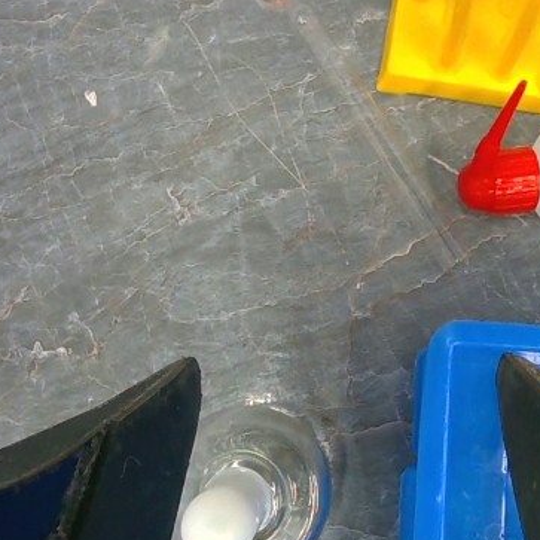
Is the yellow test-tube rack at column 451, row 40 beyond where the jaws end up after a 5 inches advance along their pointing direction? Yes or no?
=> yes
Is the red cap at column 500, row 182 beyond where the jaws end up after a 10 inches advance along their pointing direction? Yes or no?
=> no
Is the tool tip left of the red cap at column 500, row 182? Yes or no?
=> yes
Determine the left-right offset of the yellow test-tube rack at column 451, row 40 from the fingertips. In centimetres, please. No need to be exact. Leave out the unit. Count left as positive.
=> -5
